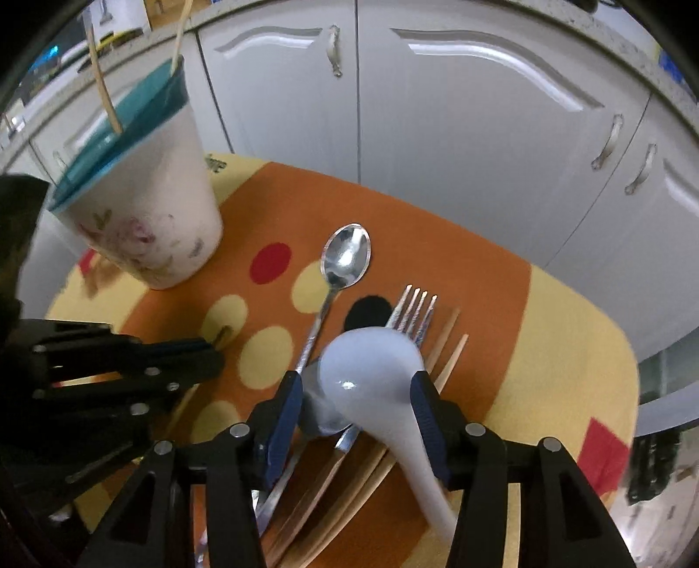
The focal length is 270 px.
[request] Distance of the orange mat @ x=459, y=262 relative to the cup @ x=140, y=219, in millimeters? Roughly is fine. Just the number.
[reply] 206
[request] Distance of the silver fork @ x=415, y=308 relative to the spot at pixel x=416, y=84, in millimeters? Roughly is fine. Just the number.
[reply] 388
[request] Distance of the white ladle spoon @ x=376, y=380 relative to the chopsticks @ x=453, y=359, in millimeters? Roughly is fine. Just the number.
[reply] 52
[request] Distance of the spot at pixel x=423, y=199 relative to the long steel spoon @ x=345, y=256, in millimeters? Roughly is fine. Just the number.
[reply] 426
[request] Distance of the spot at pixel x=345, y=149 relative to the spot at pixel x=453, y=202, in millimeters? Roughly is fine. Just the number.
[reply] 250
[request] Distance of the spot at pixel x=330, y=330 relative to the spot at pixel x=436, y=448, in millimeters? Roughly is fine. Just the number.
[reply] 96
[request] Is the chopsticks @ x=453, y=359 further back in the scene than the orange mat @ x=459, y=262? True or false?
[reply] false
